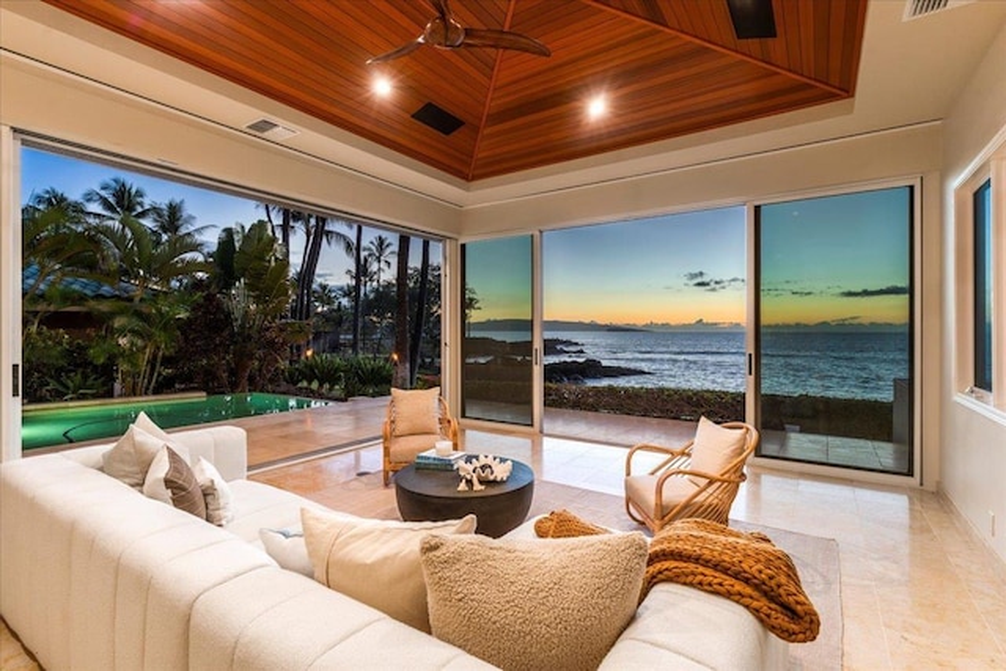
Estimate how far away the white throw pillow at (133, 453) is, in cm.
211.5
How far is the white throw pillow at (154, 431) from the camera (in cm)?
240.0
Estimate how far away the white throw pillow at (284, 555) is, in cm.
138.8
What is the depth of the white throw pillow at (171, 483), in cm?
197.6
